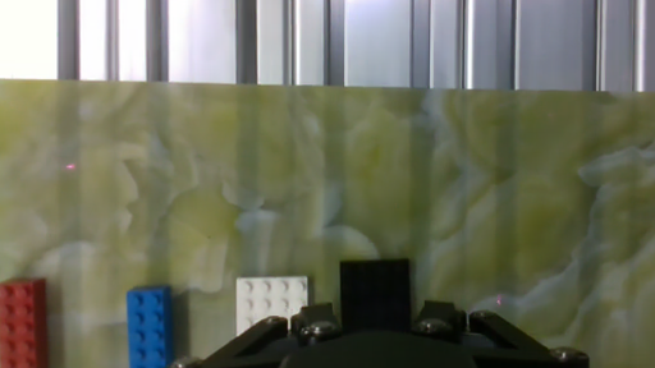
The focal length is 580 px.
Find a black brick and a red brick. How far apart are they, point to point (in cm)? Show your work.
Black brick: pixel (375, 285), depth ≈ 26.3 cm
Red brick: pixel (22, 331), depth ≈ 25.3 cm
Gap in the image plane ≈ 15.5 cm
Depth gap = 26.3 − 25.3 = 1.0 cm
Total distance = √(gap in the image plane² + depth gap²) = √(15.5² + 1.0²) = 15.5 cm
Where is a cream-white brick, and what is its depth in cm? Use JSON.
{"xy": [273, 306], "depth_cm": 26.5}
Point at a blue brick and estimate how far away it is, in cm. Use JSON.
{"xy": [149, 335], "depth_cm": 25.7}
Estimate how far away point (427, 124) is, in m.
0.268
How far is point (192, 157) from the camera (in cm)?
26.5
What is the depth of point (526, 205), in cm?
27.0
